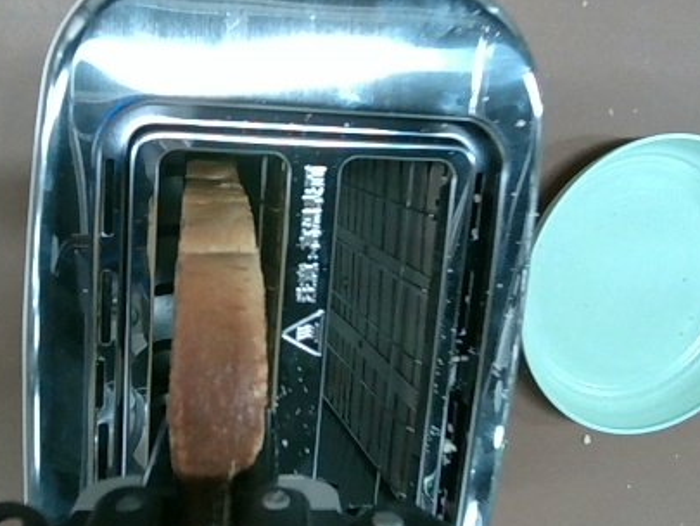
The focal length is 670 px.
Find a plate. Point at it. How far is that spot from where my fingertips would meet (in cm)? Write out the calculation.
Where the fingertips would meet: pixel (217, 449), depth: about 16.4 cm
Plate: pixel (655, 279), depth: about 44.5 cm
Ahead = object depth - fingertip depth = 44.5 - 16.4 = 28.1 cm
Right of the fingertips: about 27.5 cm
Down from the fingertips: about -0.6 cm
Total distance = sqrt(ahead^2 + right^2 + down^2) = sqrt(28.1^2 + 27.5^2 + (-0.6)^2) = 39.3 cm
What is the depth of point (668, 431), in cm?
48.0
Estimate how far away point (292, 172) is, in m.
0.188
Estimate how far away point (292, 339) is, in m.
0.199
